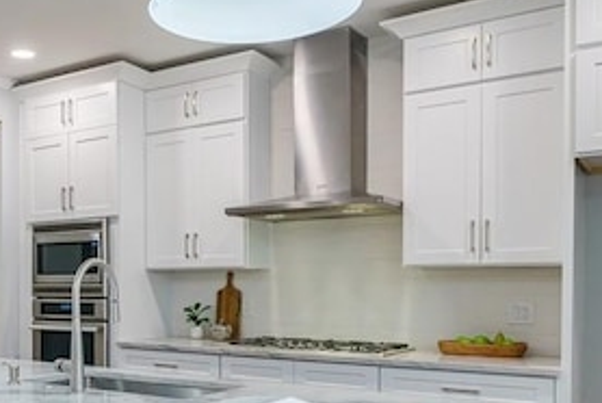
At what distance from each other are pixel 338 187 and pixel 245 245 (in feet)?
2.19

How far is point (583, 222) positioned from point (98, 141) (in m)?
2.62

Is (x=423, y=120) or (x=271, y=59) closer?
(x=423, y=120)

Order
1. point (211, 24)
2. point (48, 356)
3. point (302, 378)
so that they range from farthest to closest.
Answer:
1. point (48, 356)
2. point (302, 378)
3. point (211, 24)

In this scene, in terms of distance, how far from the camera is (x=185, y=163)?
14.5ft

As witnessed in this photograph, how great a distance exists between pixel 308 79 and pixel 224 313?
1.46 m

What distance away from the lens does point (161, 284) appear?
465 cm

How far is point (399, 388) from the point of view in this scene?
11.3ft

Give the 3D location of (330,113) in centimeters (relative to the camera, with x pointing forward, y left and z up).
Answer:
(405, -13, 45)

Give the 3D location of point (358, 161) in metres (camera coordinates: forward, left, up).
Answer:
(4.05, -0.28, 0.20)

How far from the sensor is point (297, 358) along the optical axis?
364 cm

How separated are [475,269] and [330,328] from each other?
860 mm

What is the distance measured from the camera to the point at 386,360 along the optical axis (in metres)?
3.47

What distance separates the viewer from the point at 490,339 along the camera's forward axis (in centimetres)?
378

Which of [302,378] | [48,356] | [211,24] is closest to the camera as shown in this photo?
[211,24]

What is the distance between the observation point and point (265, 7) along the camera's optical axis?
1.95m

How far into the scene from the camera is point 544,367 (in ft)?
10.6

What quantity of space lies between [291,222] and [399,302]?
79cm

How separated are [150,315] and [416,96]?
2027 millimetres

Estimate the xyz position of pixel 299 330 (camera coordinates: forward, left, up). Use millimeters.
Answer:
(4336, 14, -766)

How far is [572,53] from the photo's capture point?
10.9 feet

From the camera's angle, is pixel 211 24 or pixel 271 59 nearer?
pixel 211 24

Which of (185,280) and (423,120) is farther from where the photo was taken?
(185,280)
